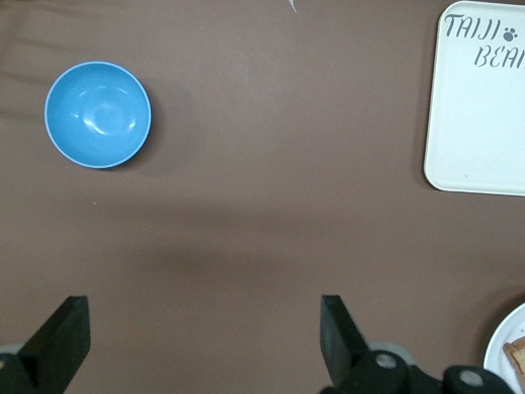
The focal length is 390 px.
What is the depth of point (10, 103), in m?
0.54
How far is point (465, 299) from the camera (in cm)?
57.0
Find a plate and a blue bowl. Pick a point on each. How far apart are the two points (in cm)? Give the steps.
Plate: at (489, 126), depth ~ 55.4 cm
Blue bowl: at (98, 107), depth ~ 52.8 cm
Difference across the image ~ 54.7 cm
Depth difference = 55.4 - 52.8 = 2.6 cm
Total distance = sqrt(difference across the image**2 + depth difference**2) = sqrt(54.7**2 + 2.6**2) = 54.8 cm
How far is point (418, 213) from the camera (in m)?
0.56
